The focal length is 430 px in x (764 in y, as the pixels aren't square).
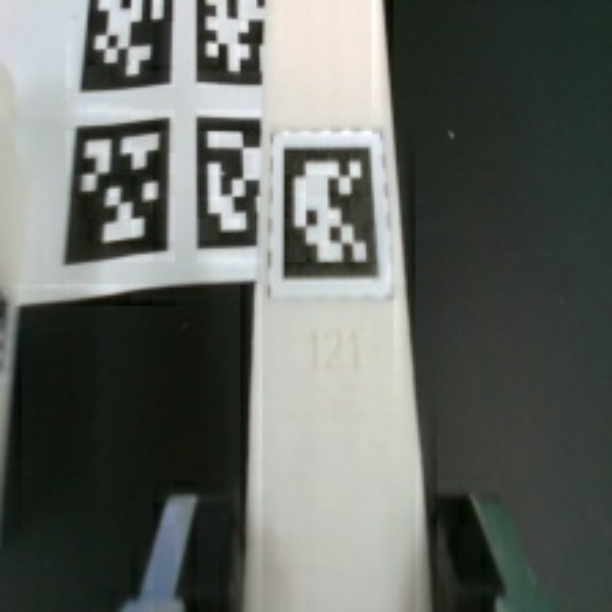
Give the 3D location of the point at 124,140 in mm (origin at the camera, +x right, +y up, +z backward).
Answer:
(-97, 47, -225)

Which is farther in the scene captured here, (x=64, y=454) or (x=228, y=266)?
(x=228, y=266)

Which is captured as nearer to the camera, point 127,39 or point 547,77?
point 127,39

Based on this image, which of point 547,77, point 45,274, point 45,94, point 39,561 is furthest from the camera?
point 547,77

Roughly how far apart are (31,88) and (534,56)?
292mm

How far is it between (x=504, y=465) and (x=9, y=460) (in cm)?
21.0

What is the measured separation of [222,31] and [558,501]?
221 millimetres

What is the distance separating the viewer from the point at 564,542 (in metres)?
0.188

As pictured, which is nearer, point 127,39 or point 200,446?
point 200,446

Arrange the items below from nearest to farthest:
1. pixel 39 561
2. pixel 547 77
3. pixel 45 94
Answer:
pixel 39 561
pixel 45 94
pixel 547 77

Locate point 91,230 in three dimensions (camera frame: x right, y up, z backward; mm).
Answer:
(-105, 19, -208)

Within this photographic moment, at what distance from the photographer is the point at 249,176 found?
22.5 centimetres

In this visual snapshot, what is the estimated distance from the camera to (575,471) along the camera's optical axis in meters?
0.196

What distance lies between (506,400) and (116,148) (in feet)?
0.674

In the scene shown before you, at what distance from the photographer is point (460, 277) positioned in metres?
0.219

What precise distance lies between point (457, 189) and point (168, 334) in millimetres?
156

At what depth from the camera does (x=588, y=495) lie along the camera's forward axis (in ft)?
0.635

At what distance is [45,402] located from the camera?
0.604ft

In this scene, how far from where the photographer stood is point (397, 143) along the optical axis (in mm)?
241

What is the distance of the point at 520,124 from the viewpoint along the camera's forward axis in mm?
253

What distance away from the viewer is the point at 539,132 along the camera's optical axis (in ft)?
0.827

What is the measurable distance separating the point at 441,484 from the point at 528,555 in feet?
0.130

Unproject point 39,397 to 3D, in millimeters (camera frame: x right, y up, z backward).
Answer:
(-115, -23, -184)
